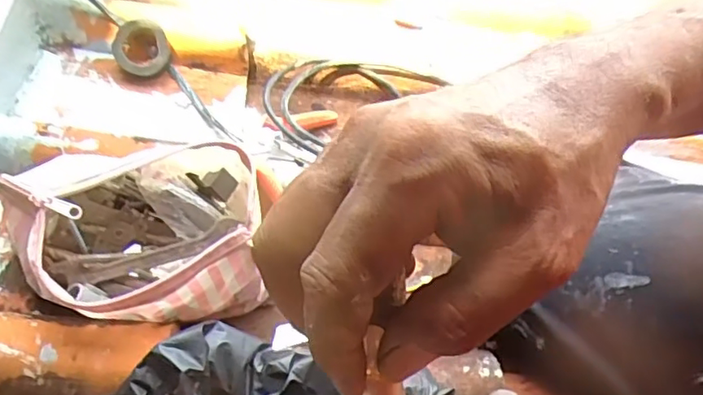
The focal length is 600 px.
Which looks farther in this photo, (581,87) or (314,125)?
(314,125)

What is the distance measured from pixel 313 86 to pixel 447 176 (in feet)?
1.661

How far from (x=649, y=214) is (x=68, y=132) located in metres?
0.460

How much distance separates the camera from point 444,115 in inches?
7.24

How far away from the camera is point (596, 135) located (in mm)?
196

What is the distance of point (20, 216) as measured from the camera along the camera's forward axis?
1.401ft

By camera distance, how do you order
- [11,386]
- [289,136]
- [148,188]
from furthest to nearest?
[289,136] > [148,188] > [11,386]

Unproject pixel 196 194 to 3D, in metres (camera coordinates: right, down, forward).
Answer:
(-0.121, -0.002, 0.470)

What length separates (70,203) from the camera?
42.7 cm

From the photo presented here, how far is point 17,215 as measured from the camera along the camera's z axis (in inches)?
16.92

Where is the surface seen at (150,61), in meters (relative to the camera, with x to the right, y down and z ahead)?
(-0.202, -0.137, 0.603)

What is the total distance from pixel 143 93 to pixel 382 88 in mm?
252

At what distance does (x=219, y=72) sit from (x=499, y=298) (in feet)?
1.679

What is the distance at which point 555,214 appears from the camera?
0.186 meters

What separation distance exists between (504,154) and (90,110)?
20.03 inches

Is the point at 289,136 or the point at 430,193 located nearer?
the point at 430,193

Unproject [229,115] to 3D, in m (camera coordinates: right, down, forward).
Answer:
(-0.120, -0.081, 0.595)

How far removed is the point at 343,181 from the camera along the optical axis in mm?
199

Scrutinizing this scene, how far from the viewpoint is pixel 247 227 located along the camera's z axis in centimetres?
43.0

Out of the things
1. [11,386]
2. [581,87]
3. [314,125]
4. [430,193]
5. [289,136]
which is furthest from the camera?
[314,125]

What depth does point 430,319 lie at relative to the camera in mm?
194

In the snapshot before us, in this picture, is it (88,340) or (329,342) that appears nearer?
(329,342)

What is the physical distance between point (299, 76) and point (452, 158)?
1.585ft
